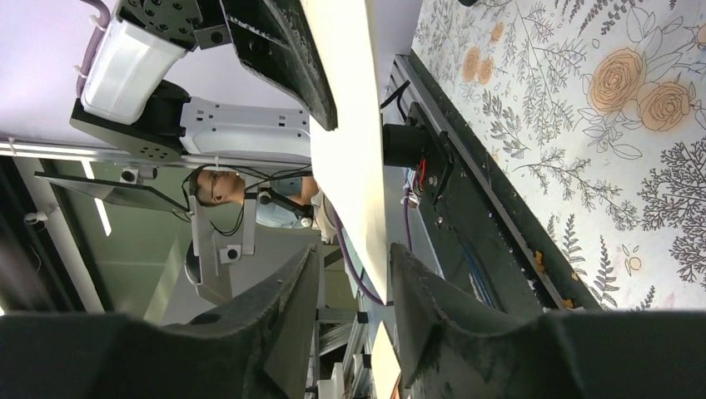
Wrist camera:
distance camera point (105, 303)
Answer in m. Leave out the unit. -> 3.46
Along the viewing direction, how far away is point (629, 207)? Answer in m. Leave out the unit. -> 0.21
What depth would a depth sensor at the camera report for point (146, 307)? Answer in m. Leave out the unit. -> 3.66
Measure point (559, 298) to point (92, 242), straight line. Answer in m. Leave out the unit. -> 3.72
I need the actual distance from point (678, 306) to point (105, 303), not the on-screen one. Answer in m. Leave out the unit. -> 4.29
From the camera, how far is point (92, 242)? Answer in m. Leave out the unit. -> 3.08
